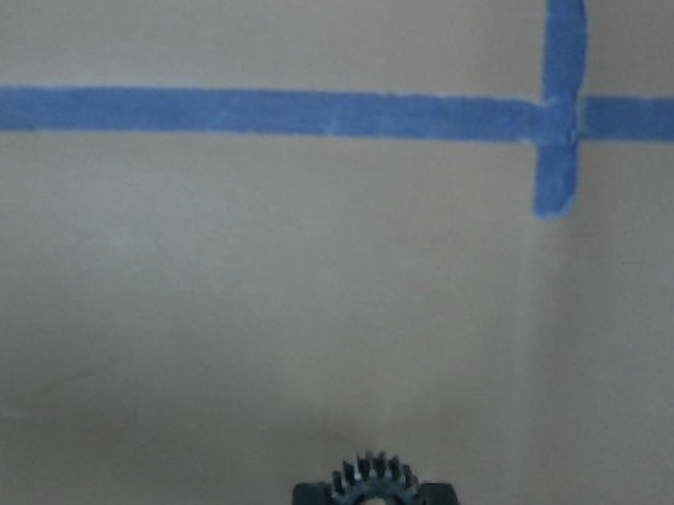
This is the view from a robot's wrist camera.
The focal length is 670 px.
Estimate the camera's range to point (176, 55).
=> Depth: 0.175 metres.
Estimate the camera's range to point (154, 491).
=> Depth: 0.185 metres.
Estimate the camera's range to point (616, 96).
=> Depth: 0.173 metres.
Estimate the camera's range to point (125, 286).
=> Depth: 0.181 metres.
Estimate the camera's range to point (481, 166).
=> Depth: 0.175 metres.
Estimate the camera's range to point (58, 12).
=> Depth: 0.175 metres.
